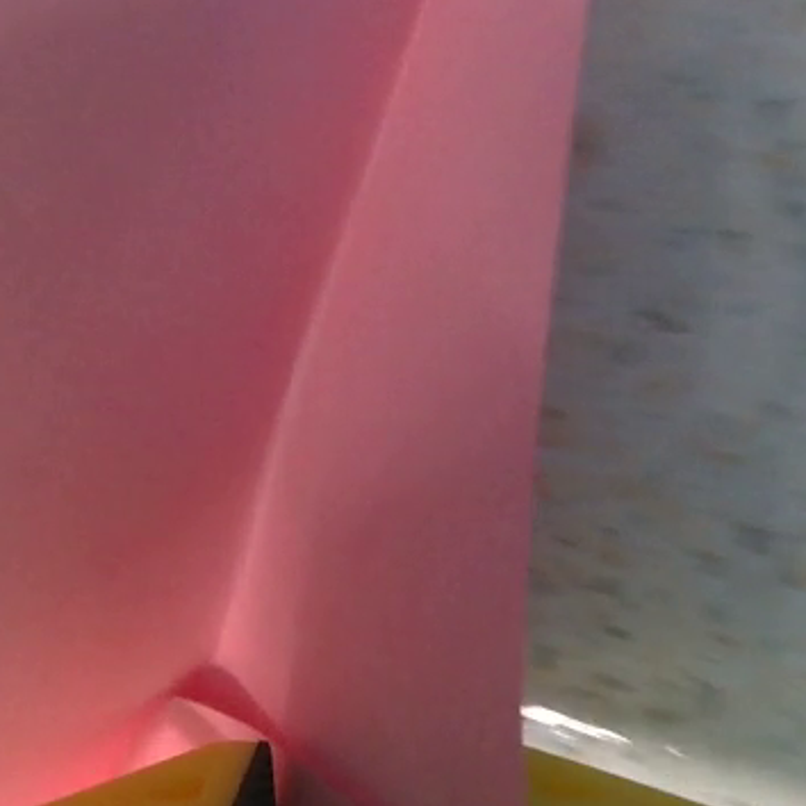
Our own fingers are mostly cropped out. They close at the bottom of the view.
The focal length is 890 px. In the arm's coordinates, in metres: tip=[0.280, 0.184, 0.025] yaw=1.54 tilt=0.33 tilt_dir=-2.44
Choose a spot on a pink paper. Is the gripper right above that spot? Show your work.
Pink paper: at (89, 251)
Spot straight below the gripper: (367, 786)
Offset right in the image ≈ -0.025 m
Offset up in the image ≈ 0.055 m
Image right, in the arm's axes = (cos(yaw), sin(yaw)) = (cos(1.54), sin(1.54)) = (0.031, 1.000)
Image up, in the arm's axes = (-sin(yaw), cos(yaw)) = (-1.000, 0.031)
Move = offset right × image right + offset up × image up = -0.025 × (0.031, 1.000) + 0.055 × (-1.000, 0.031) = (-0.056, -0.023) m
Target = tip + move = (0.280, 0.184) + (-0.056, -0.023) = (0.224, 0.161) m
Distance to move = √((-0.056)² + (-0.023)²) = 0.061 m
Lined up (within 0.02 m)? 0.061 ≥ 0.02, so no
